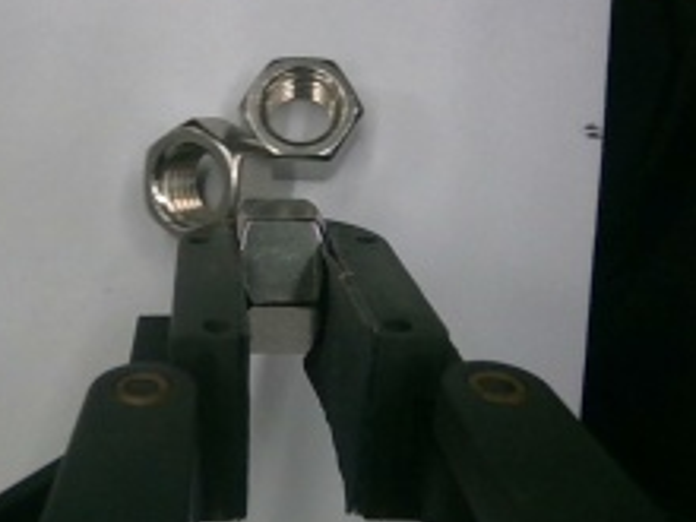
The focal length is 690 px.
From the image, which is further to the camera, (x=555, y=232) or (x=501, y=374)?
(x=555, y=232)

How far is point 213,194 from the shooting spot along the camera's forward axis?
129 mm

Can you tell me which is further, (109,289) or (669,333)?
(669,333)

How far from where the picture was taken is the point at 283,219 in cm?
10.0

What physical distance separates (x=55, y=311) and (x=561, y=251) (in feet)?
0.31

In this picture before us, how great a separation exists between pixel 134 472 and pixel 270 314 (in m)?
0.04

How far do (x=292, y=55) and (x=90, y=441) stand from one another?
10.2cm

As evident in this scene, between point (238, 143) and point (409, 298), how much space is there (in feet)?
0.18

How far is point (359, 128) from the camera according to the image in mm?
138

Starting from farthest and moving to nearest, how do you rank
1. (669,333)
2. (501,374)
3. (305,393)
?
(669,333) → (305,393) → (501,374)

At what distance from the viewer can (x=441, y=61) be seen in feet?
0.47

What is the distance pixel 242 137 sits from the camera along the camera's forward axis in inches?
4.95

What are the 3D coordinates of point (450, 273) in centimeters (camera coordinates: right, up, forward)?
(1.8, -0.2, 13.3)

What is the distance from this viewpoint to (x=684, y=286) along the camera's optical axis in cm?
20.3

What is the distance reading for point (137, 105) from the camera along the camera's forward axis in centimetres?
13.5

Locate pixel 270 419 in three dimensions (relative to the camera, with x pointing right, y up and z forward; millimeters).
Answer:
(-14, -28, 124)

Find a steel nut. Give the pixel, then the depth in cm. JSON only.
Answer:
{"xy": [279, 283], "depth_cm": 9.5}

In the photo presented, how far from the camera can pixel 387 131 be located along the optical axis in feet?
0.45
